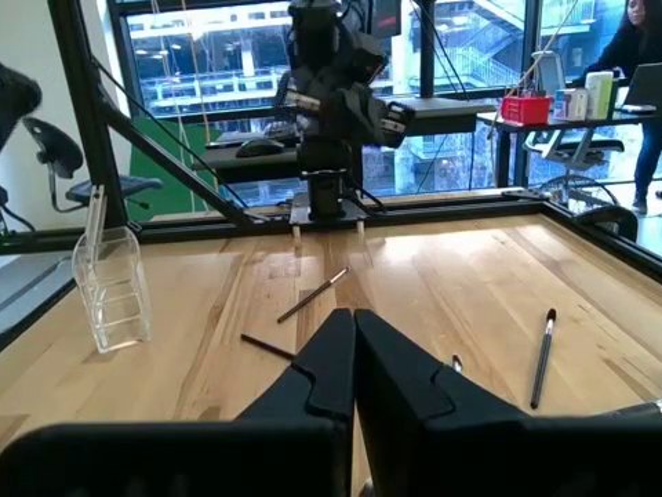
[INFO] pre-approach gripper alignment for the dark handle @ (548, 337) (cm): right 20.5 and down 16.6
